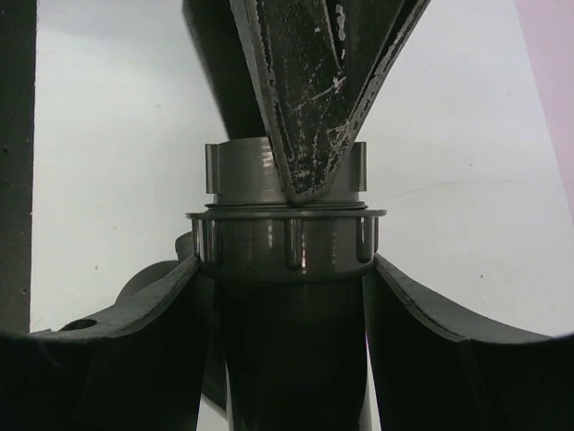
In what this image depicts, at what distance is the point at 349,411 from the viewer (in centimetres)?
12.1

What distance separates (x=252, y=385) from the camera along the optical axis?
4.61 inches

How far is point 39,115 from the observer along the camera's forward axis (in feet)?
0.97

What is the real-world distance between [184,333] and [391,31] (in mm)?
98

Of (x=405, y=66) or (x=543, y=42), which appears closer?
(x=405, y=66)

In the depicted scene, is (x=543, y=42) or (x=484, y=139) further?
(x=543, y=42)

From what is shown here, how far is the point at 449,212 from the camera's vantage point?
1.493 feet

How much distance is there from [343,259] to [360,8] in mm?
71

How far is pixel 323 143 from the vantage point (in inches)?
4.16

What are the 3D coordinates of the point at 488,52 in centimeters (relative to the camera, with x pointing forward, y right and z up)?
(56.6, 31.9, 25.8)

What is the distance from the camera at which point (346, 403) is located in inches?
4.73

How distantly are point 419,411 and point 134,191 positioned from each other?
0.949 feet

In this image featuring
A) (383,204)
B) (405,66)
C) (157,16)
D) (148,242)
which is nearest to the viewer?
(148,242)

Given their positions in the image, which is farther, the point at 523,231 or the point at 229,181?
the point at 523,231

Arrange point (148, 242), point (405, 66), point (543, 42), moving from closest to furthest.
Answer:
point (148, 242) < point (405, 66) < point (543, 42)

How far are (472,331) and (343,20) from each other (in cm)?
8.1

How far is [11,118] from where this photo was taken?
296mm

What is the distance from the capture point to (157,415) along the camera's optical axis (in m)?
0.08

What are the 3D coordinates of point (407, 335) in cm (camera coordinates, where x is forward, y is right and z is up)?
(9.0, 3.0, -3.0)

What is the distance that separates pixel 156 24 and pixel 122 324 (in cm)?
36.3

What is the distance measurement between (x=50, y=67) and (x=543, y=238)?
0.64 metres

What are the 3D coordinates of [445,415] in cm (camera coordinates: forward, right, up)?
(7.3, 3.2, -4.1)

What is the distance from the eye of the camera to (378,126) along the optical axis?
438mm
